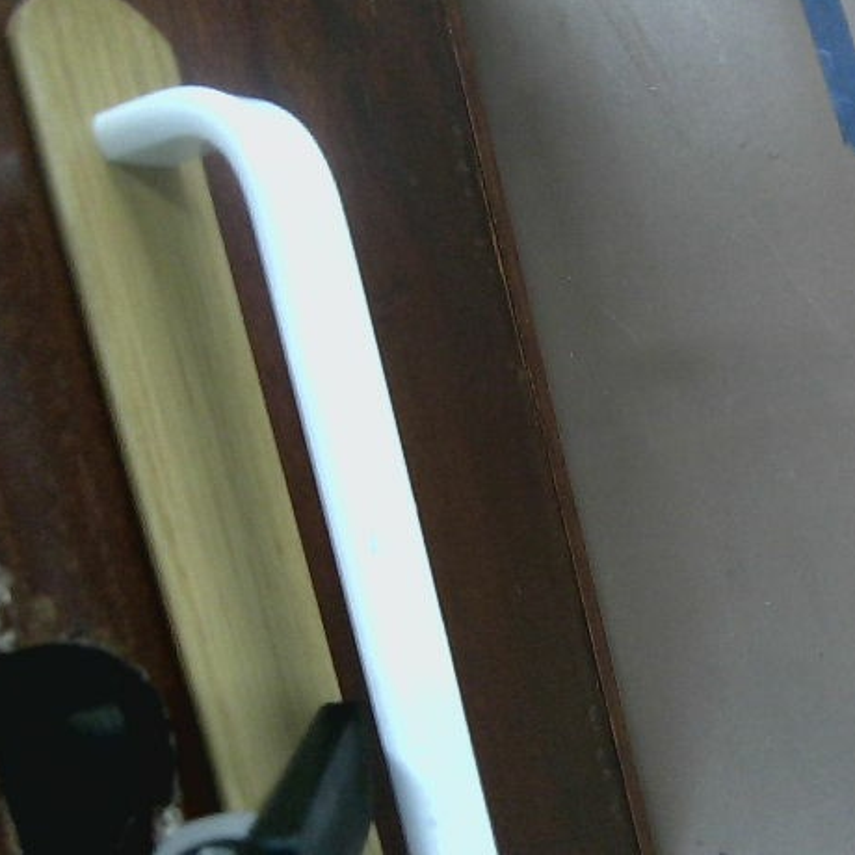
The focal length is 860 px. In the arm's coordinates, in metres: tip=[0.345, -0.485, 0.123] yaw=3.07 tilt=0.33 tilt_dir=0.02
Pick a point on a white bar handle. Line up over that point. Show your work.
White bar handle: pixel (166, 129)
Spot straight below the gripper: (728, 538)
Gap right in the image ≈ -0.065 m
Gap up in the image ≈ 0.108 m
Image right, in the arm's axes = (cos(yaw), sin(yaw)) = (cos(3.07), sin(3.07)) = (-0.997, 0.072)
Image up, in the arm's axes = (-sin(yaw), cos(yaw)) = (-0.072, -0.997)
Move = gap right · image right + gap up · image up = -0.065 · (-0.997, 0.072) + 0.108 · (-0.072, -0.997) = (0.057, -0.112) m
Goal = tip + move = (0.345, -0.485) + (0.057, -0.112) = (0.402, -0.597) m
Length of the move = √(0.057² + (-0.112)²) = 0.126 m
Already lined up (within 0.02 m)? 0.126 ≥ 0.02, so no
